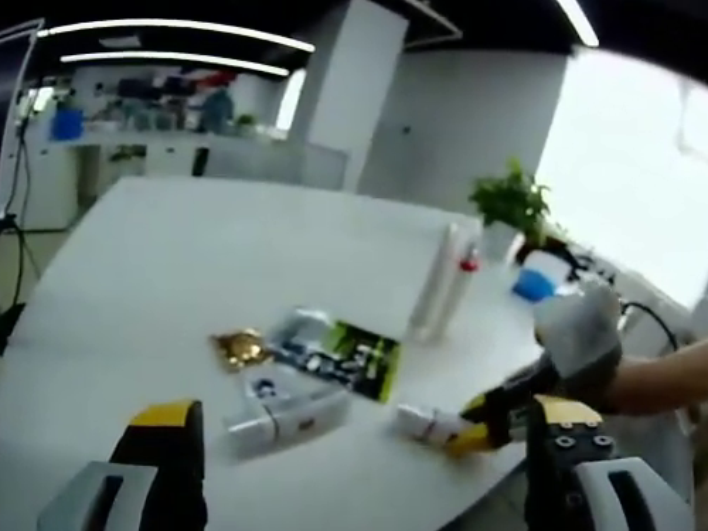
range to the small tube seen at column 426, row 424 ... 26.2 cm.
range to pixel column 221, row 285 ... 42.5 cm.
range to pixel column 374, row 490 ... 20.5 cm.
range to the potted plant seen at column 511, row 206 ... 98.3 cm.
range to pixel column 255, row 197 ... 90.8 cm.
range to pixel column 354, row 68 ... 243.1 cm.
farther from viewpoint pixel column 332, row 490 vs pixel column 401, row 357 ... Pixel column 401, row 357.
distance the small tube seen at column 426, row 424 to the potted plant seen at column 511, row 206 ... 95.8 cm.
